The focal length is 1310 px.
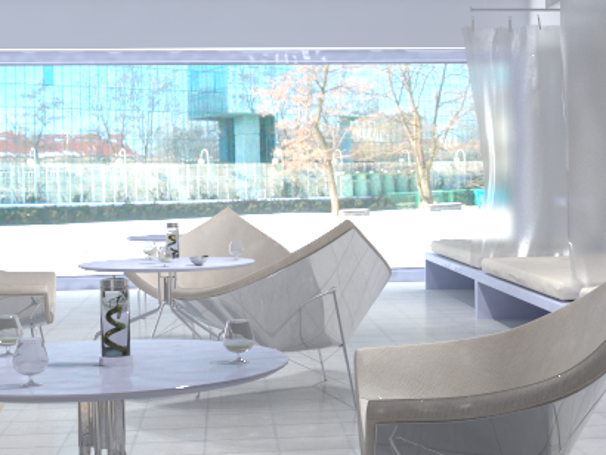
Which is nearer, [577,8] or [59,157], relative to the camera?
[577,8]

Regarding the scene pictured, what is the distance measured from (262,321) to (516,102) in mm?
3585

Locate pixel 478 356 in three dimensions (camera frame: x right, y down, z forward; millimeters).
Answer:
(466, 344, 3466)

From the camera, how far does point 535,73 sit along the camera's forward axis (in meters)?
8.26

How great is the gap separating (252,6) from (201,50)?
570 mm

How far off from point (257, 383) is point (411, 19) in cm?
579

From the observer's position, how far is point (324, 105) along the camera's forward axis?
42.0 feet

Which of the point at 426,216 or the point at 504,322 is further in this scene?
the point at 426,216

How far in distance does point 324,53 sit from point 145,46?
150cm

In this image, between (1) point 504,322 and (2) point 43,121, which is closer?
(1) point 504,322

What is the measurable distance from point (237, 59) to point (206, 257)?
539cm

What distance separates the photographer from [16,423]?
16.8 ft

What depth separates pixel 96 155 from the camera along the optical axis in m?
12.7

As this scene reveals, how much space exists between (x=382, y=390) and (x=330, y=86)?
958 cm

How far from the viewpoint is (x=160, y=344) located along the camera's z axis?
3.17 meters

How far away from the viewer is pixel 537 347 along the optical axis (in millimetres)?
3372

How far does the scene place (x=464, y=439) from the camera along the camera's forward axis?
2.72m

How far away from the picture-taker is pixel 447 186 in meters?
12.9

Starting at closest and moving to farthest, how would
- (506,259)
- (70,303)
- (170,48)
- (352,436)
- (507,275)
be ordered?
(352,436), (507,275), (506,259), (70,303), (170,48)

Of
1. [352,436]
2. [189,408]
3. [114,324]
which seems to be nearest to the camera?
[114,324]

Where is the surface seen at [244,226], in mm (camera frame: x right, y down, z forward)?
(-327, -4, 7454)

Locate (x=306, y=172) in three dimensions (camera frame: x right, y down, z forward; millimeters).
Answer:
(40, -542, 12824)

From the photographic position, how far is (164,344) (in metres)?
3.17
